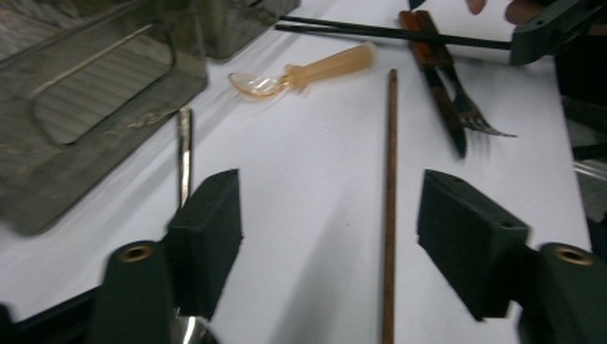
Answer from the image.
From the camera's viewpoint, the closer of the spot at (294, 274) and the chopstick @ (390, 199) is the spot at (294, 274).
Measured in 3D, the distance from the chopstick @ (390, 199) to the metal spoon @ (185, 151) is 5.0in.
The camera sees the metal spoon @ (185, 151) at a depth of 7.6in.
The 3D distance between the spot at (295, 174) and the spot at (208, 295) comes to 4.9in.
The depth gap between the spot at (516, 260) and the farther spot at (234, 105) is 6.2in.
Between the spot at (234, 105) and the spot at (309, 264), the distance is 5.1in.
